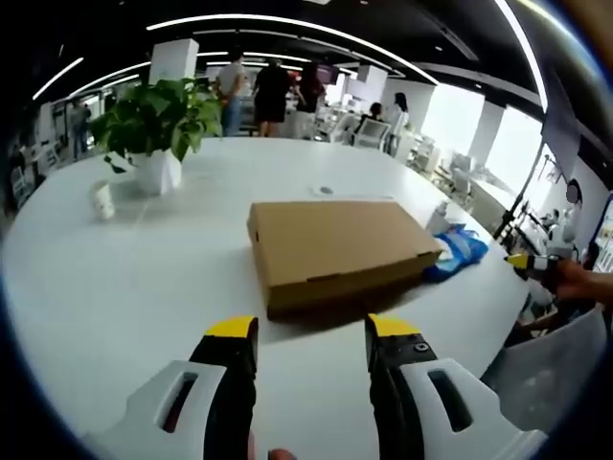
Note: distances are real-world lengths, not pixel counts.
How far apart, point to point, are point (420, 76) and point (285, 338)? Somewhere around 680.4 centimetres.
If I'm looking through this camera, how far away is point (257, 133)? I'd estimate 285.4 centimetres.
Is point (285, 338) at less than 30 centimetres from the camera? yes
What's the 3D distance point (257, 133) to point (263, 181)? 276.7 centimetres
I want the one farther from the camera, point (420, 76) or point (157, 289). Farther: point (420, 76)
